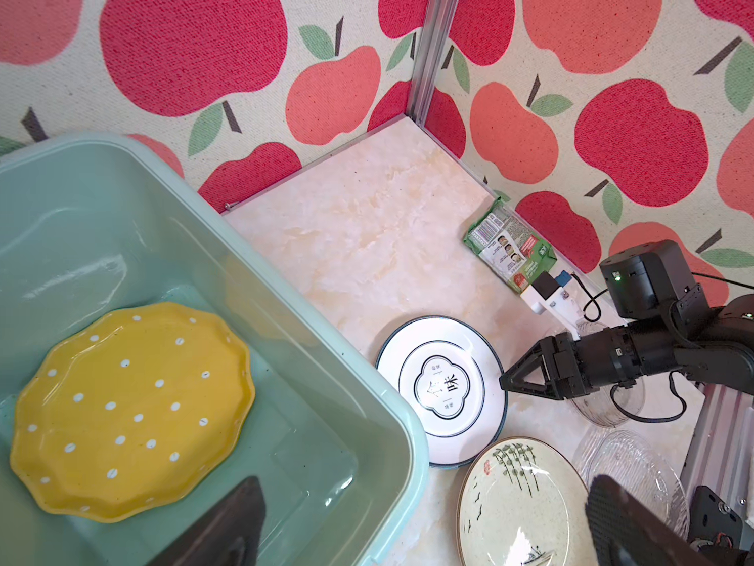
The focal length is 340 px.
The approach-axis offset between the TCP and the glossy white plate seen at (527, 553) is 0.162 meters.
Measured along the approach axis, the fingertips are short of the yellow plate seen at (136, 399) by 0.208 meters.
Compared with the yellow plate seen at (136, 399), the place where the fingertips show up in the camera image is lower.
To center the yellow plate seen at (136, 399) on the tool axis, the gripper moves 0.294 meters left and 0.155 meters down.
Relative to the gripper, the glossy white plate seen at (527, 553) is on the right.
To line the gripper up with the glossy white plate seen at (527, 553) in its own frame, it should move 0.118 meters right and 0.333 meters down.
